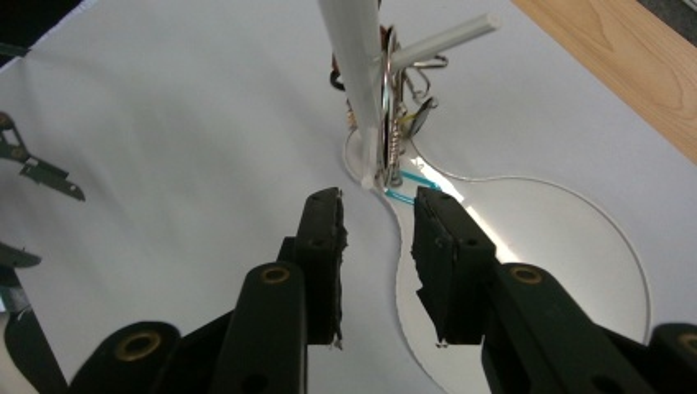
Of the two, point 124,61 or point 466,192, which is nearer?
point 466,192

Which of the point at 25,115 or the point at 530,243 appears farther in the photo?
the point at 25,115

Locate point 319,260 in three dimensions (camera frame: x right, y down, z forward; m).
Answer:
(-0.006, 0.013, 0.075)

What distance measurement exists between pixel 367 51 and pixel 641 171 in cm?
24.7

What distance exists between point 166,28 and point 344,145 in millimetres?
227

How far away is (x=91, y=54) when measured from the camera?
0.363 meters

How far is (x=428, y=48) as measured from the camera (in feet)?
0.469

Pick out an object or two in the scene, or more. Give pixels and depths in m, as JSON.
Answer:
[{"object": "side peg", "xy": [444, 41], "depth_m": 0.138}, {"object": "post", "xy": [357, 76], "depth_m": 0.153}]

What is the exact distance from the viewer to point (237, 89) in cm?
32.8

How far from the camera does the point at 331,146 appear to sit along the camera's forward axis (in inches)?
11.97

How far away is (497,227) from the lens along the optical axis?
0.260 m

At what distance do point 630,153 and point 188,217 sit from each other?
359 millimetres

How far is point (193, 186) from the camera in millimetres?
319

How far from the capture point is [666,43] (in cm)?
30.2

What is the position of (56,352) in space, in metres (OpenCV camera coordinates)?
(-0.257, 0.138, 0.313)

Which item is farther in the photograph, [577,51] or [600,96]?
[577,51]

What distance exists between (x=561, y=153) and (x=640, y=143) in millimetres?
56

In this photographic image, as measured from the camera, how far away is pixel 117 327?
12.12 inches
